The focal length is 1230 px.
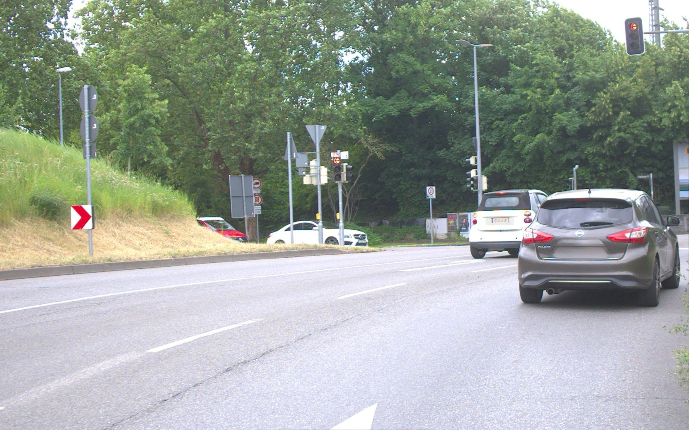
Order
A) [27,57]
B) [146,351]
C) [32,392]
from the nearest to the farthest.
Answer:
[32,392] < [146,351] < [27,57]

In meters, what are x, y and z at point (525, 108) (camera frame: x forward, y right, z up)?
(61.43, 9.18, 5.10)

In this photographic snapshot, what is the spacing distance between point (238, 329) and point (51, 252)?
1430 cm

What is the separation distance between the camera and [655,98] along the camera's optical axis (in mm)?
58073

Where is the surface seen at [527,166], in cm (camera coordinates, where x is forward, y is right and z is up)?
(6217, 938, 222)

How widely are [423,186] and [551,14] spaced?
38.7 feet

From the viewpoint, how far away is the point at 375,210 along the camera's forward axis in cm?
7510

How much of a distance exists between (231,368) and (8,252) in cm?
1576

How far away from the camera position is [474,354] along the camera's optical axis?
38.8 ft

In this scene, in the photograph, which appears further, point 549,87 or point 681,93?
point 549,87

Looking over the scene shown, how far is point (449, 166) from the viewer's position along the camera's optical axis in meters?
70.4

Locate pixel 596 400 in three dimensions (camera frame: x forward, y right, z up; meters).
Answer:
(9.29, 1.92, -1.42)

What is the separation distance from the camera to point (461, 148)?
7229 centimetres

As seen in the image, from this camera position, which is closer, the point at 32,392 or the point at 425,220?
the point at 32,392

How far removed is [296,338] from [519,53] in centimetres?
5212

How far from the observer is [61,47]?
185 feet

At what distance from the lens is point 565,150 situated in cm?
5979

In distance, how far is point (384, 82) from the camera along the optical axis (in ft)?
223

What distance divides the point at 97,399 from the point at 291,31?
179 ft

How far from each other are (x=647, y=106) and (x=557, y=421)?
169 ft

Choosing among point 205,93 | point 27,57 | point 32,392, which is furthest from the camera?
point 205,93

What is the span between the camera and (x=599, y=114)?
192 ft

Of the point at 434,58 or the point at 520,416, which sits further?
the point at 434,58
